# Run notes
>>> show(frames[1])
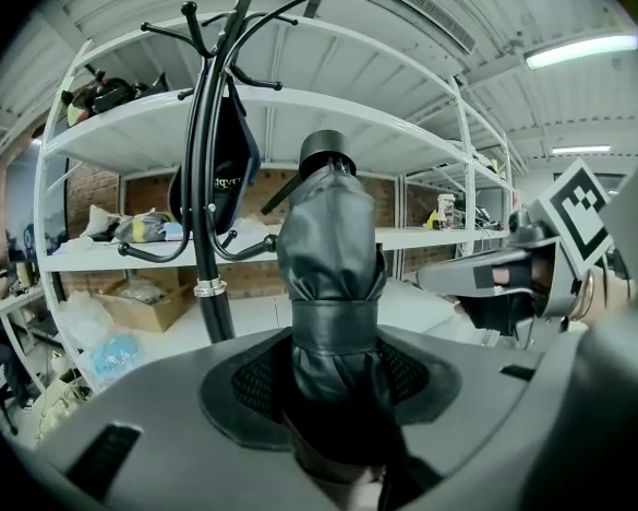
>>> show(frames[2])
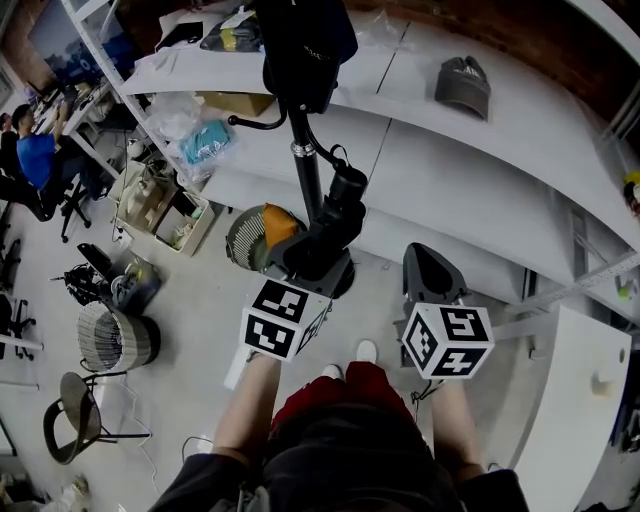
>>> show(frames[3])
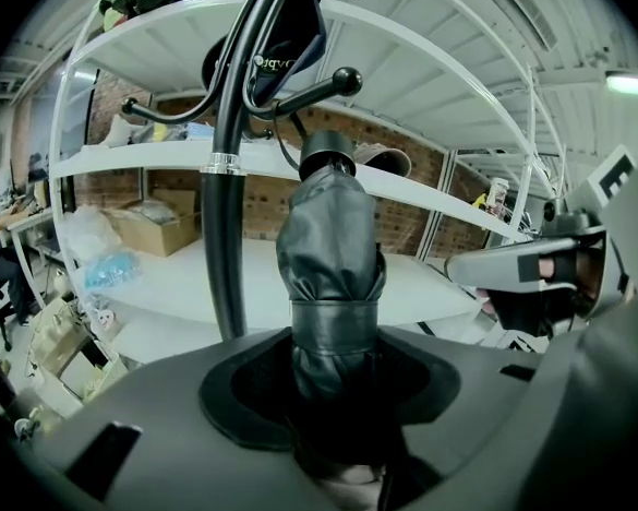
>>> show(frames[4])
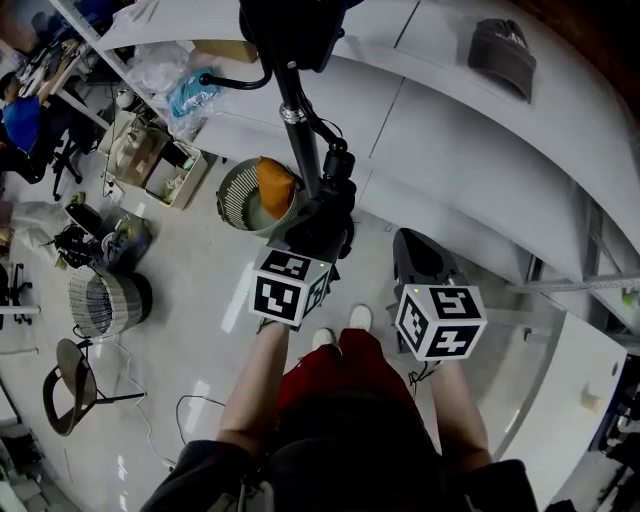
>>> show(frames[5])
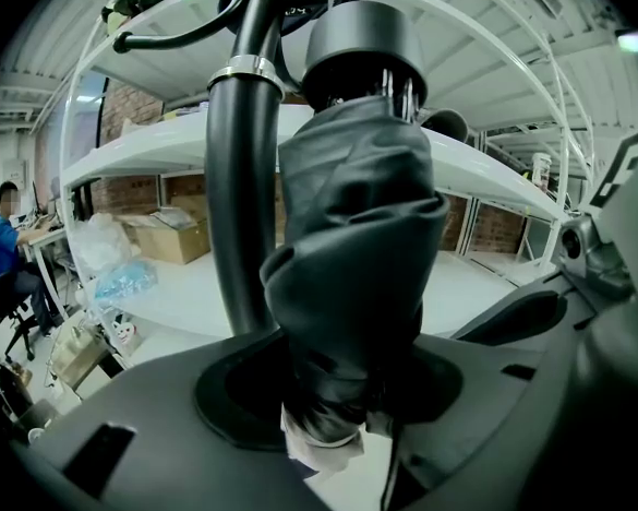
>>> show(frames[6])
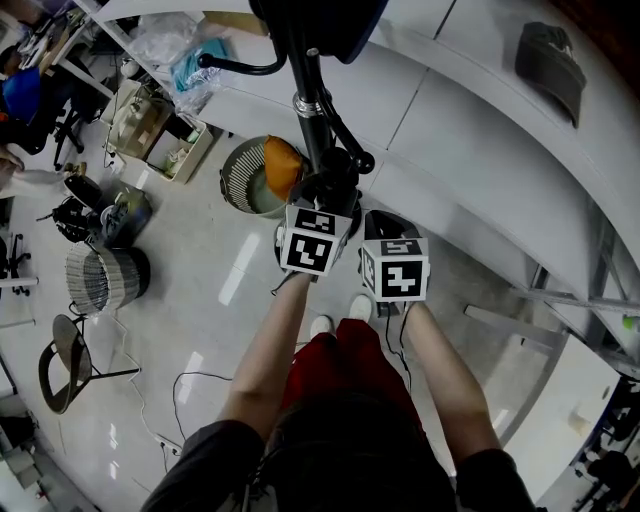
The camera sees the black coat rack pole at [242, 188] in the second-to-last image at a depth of 3.6 inches.
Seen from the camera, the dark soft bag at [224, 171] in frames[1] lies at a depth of 10.5 inches.
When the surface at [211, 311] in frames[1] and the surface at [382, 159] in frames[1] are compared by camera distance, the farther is the surface at [382, 159] in frames[1].
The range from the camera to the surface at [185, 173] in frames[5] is 27.9 inches.
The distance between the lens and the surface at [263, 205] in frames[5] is 4.1 inches.
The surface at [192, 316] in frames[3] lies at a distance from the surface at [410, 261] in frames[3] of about 49.0 inches.
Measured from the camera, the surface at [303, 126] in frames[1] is 20.2 inches away.
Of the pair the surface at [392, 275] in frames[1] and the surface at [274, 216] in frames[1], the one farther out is the surface at [392, 275] in frames[1].
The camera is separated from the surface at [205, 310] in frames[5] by 15.3 inches.
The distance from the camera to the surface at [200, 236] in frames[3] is 32.5 inches.
